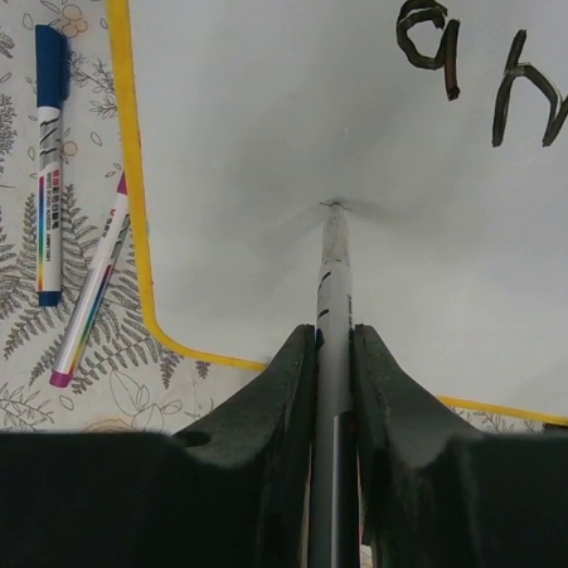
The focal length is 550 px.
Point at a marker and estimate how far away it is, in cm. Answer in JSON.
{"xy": [52, 51], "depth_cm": 27.3}
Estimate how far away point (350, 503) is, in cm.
9.5
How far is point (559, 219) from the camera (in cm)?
17.9
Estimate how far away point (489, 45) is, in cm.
14.2
